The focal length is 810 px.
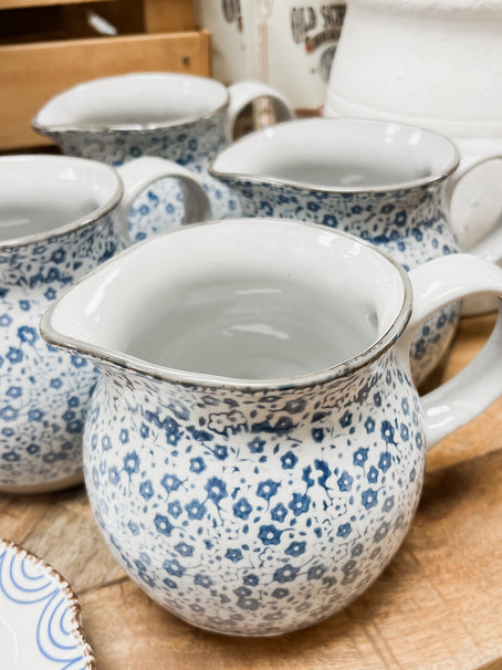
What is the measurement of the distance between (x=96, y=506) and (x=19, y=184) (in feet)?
0.88

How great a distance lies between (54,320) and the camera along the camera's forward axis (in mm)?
387

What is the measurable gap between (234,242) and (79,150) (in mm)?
220

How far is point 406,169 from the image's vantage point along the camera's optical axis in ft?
2.01

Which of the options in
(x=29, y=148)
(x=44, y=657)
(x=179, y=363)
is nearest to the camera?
(x=44, y=657)

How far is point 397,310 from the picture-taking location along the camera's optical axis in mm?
394

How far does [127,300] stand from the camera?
1.45 feet

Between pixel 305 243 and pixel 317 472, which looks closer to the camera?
pixel 317 472

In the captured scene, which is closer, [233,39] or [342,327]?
[342,327]

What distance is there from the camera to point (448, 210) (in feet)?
1.91

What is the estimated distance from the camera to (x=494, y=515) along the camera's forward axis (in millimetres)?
539

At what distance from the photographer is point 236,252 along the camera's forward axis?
49 cm

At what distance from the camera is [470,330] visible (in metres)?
0.73

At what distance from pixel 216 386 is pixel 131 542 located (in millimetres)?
114

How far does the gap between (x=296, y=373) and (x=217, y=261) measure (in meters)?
0.10

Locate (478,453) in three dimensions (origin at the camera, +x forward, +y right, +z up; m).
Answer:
(0.59, 0.17, -0.09)

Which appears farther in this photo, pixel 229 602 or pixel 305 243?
pixel 305 243

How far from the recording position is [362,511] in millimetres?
393

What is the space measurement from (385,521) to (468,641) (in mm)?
109

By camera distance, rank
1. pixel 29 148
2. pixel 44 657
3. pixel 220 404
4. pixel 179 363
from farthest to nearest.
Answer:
pixel 29 148, pixel 179 363, pixel 44 657, pixel 220 404

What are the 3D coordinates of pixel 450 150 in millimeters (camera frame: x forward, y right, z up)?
(556, 137, 126)

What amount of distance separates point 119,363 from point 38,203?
0.89ft

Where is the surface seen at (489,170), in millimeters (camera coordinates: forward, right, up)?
(661, 195, 134)
